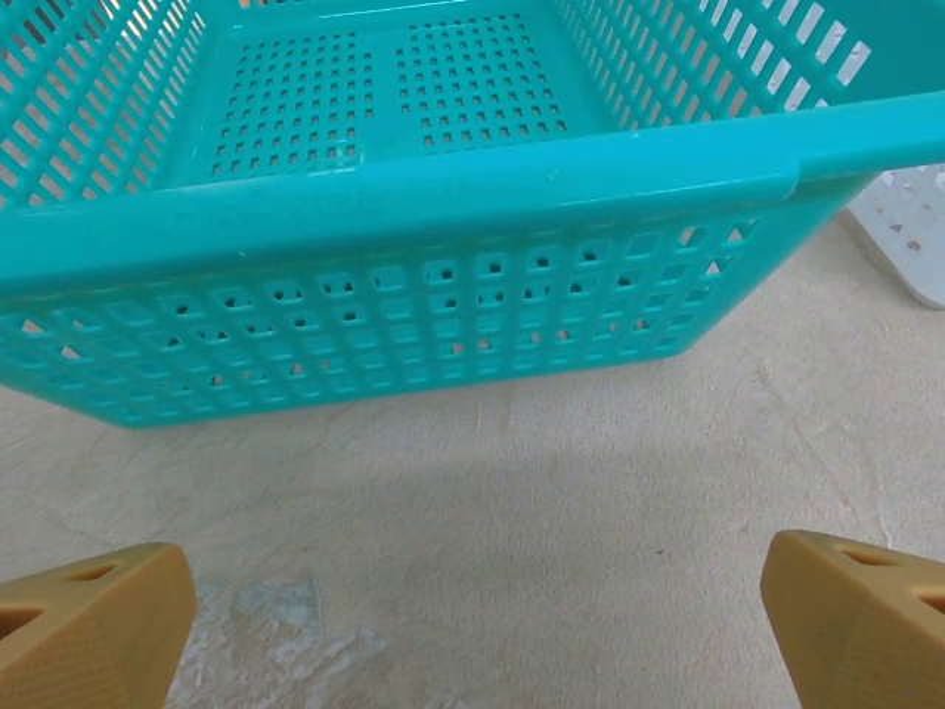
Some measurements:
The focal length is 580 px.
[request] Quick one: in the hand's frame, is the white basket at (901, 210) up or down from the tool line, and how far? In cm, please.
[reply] up: 2.5 centimeters
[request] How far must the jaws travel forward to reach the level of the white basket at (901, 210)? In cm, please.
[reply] approx. 14.7 centimeters
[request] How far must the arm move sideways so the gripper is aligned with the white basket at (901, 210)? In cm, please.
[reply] right: 16.1 centimeters
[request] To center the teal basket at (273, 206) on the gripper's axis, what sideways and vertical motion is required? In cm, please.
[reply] left: 2.9 centimeters; up: 5.4 centimeters
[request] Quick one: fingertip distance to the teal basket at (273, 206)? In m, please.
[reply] approx. 0.063 meters
